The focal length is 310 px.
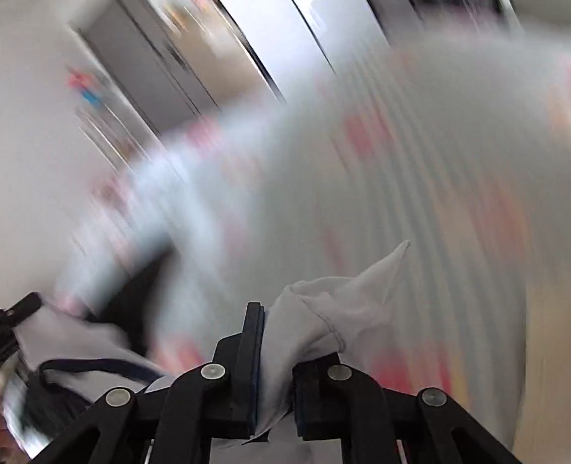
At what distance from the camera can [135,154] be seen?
2.425m

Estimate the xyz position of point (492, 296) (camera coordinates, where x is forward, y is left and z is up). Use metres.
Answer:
(0.290, -0.238, -0.072)

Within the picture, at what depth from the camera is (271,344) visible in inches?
3.67

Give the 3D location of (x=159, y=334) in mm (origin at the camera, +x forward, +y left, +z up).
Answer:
(557, 251, -205)

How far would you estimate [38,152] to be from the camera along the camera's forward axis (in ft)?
5.577

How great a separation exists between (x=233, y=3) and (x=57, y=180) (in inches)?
69.07

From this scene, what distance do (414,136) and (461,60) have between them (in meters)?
0.300

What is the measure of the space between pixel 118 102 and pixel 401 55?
2481 mm

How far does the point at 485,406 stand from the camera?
21.4 centimetres

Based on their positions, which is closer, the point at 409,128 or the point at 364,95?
the point at 409,128

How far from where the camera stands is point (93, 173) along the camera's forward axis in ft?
6.924

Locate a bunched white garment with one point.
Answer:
(324,308)

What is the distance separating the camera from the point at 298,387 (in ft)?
0.259

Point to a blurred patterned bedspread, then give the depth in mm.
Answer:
(449, 187), 442 mm

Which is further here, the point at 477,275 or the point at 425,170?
the point at 425,170

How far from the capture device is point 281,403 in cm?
8.3

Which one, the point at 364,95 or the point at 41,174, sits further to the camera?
the point at 41,174

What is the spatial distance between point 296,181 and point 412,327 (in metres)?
0.447

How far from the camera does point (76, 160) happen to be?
198.4 cm
